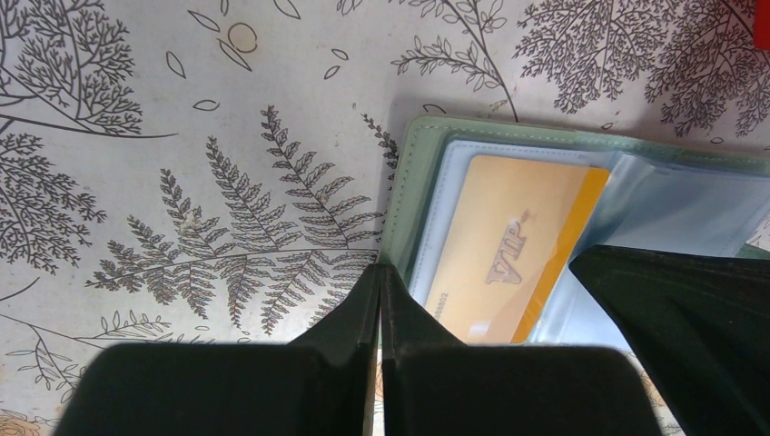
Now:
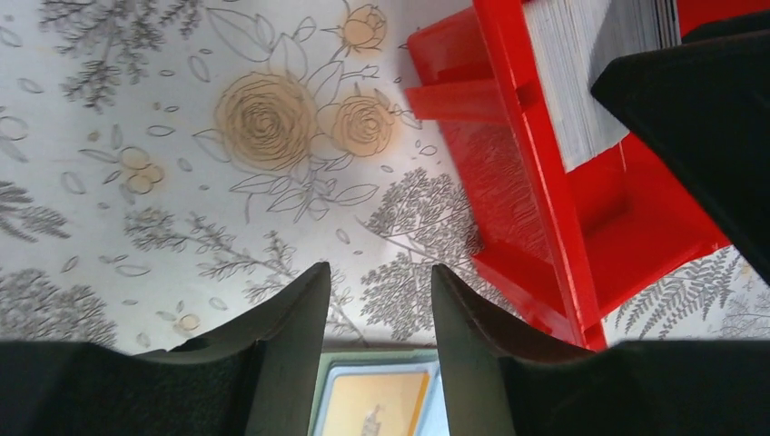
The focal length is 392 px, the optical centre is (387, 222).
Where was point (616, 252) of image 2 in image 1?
out of view
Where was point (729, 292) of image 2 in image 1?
out of view
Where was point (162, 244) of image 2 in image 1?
out of view
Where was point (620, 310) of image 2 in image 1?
out of view
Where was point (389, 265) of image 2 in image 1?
out of view
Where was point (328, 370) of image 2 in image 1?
[456, 145]
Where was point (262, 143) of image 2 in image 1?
out of view
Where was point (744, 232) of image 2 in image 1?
moved
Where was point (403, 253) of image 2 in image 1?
out of view
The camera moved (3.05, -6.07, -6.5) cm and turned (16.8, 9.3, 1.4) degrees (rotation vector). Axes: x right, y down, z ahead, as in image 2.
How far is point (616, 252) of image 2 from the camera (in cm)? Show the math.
Same point in image 1: out of view, so can't triangulate
Estimated depth ≈ 21.5 cm
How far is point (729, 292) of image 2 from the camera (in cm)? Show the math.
Same point in image 1: out of view, so can't triangulate
Estimated depth ≈ 29.8 cm
